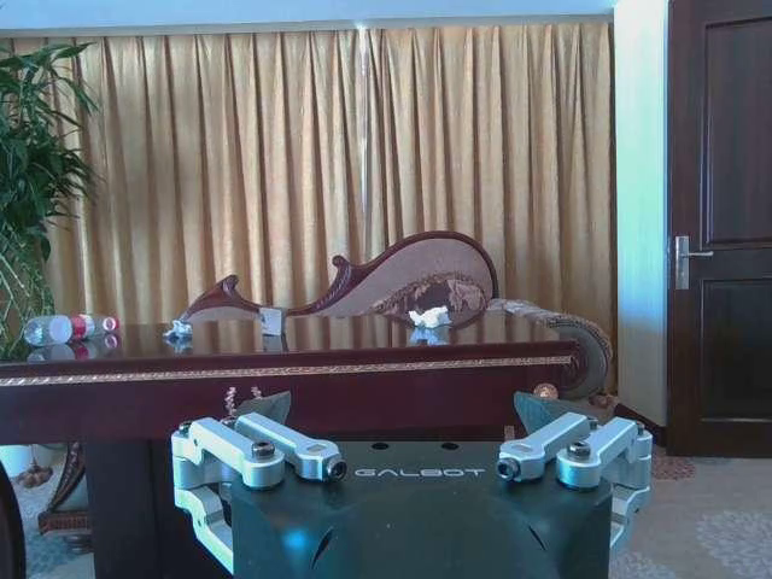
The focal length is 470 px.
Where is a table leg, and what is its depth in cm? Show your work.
Position in the image: (118, 467)
Edges: (89, 513), (154, 508)
Apparent size = sqrt((154 - 89)**2 + (513 - 508)**2) = 65 px
Physical size ~ 17.6 cm
Distance = focal length * physical size / apparent size = 470 * 17.6 / 65 = 127.3 cm
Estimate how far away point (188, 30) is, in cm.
274.7
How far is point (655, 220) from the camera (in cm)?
219.4
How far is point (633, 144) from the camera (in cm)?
236.9
